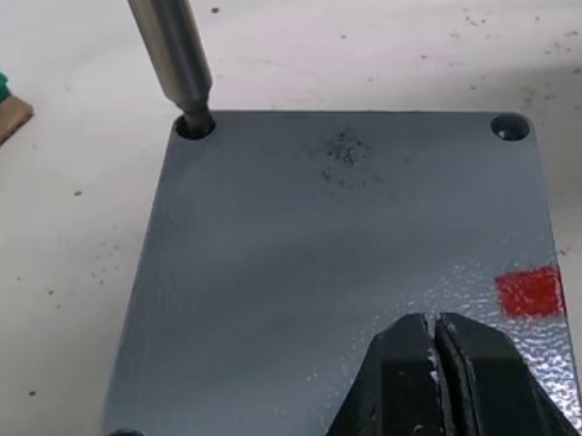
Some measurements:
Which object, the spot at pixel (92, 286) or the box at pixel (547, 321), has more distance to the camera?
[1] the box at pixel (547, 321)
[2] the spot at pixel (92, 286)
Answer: 2
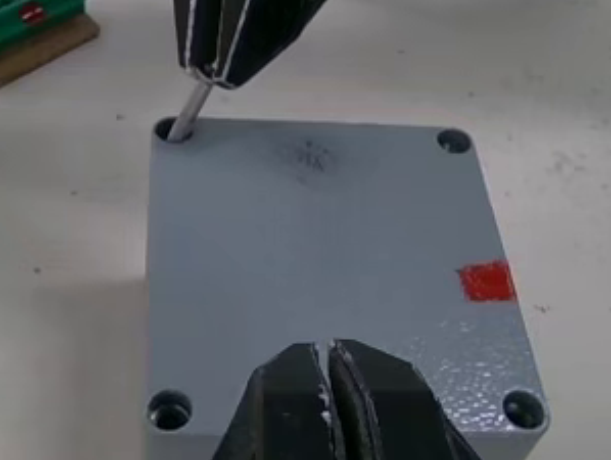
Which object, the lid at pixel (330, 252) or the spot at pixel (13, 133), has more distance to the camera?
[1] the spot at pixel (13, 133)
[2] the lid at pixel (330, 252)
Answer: 1
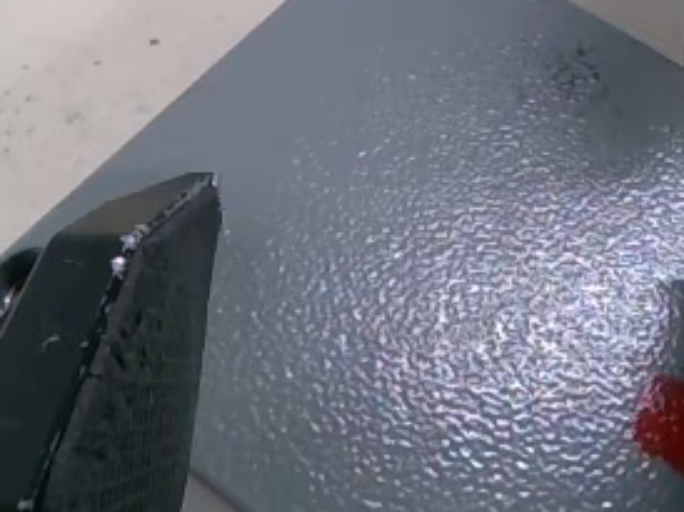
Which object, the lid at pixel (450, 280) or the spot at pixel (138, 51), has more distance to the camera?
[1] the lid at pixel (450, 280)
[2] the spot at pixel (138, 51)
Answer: 2
